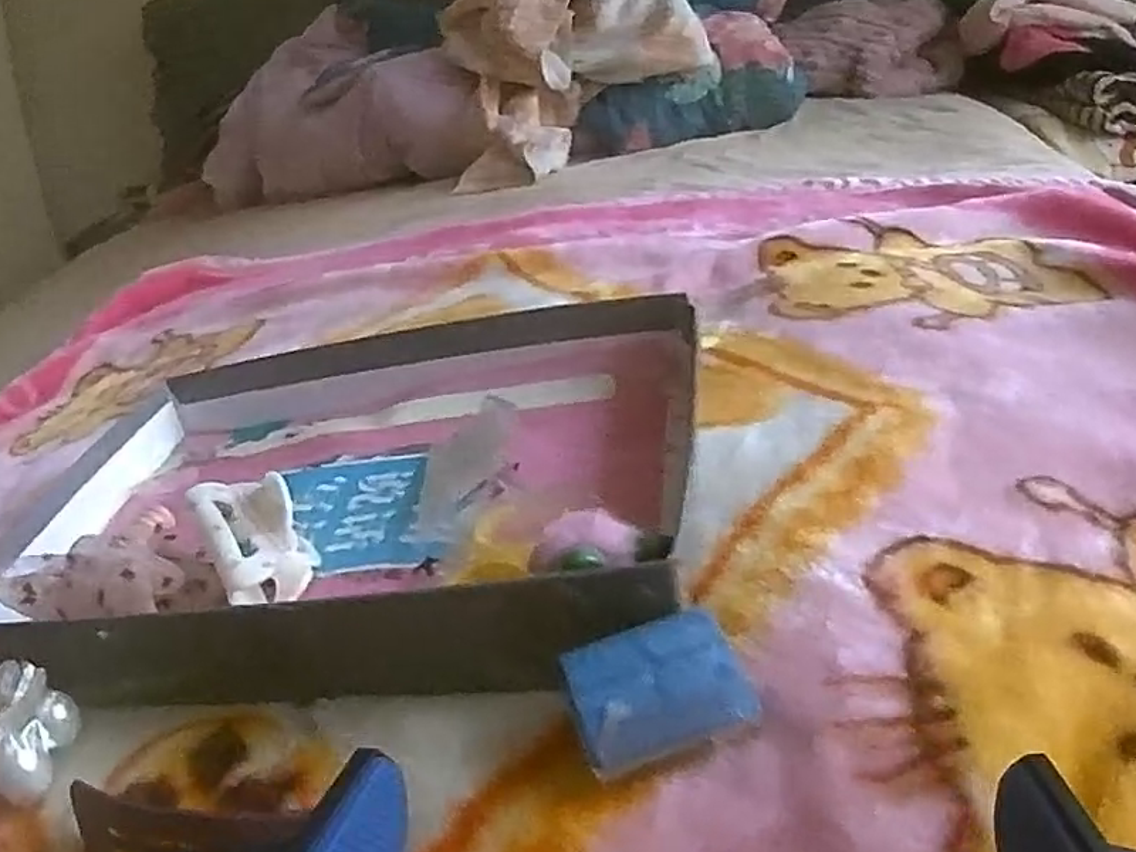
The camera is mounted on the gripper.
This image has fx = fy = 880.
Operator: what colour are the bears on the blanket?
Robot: golden yellow with brown outlines
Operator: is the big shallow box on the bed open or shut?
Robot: open at the top
Operator: Check whether the width of the item near (x=661, y=692) is under 30 millimeters.
Robot: no
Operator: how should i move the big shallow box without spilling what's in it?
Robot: keep it level and lift from both sides
